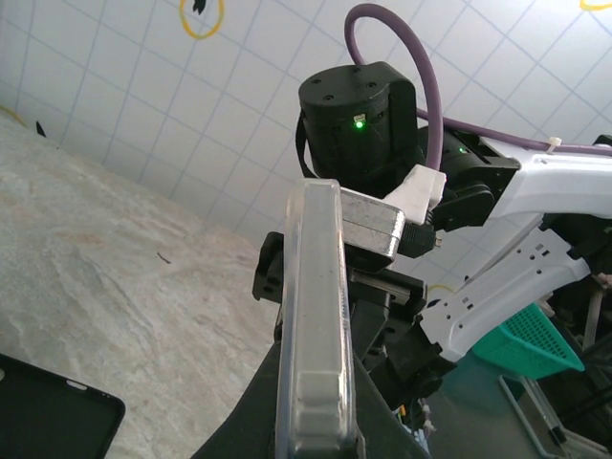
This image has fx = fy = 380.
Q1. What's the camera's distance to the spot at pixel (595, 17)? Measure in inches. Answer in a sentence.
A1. Measured from the camera, the spot at pixel (595, 17) is 23.2 in away.

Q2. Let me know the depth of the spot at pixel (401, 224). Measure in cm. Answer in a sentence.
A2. From the lens, the spot at pixel (401, 224) is about 16.0 cm away.

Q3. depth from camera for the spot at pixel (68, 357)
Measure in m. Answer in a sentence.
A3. The distance from the camera to the spot at pixel (68, 357) is 0.374 m.

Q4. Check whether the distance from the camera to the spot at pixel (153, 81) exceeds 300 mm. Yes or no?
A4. Yes

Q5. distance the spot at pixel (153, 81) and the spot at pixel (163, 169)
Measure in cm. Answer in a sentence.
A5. The Euclidean distance from the spot at pixel (153, 81) to the spot at pixel (163, 169) measures 15.9 cm.

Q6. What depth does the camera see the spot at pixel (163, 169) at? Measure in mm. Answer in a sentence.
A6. In this image, the depth of the spot at pixel (163, 169) is roughly 715 mm.

